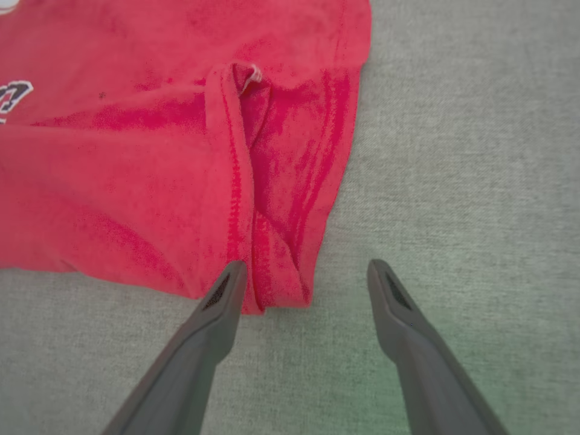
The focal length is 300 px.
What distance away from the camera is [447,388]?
0.06m

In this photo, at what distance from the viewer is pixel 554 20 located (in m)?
0.14

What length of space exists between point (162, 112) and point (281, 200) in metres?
0.08

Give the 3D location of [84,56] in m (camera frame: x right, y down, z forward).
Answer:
(-0.132, -0.103, 0.189)

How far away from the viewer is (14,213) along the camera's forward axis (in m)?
0.16

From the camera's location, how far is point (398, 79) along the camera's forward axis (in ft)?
0.49

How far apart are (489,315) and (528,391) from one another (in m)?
0.03

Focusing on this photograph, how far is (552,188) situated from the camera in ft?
0.39

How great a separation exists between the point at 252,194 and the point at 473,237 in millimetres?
93

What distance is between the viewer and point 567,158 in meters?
0.12

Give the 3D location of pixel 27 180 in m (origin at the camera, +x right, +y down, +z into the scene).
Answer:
(-0.140, -0.020, 0.157)

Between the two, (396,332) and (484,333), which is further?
(484,333)

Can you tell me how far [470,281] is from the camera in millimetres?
117

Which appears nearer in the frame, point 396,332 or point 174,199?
point 396,332

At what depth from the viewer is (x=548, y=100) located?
13.1 cm

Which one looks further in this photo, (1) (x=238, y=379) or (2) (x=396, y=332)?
(1) (x=238, y=379)

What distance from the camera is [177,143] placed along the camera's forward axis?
142 mm

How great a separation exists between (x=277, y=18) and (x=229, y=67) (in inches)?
2.10

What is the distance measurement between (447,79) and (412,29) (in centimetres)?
3.8

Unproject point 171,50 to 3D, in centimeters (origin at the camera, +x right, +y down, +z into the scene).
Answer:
(-6.8, -9.6, 17.0)

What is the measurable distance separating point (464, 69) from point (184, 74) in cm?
14.6
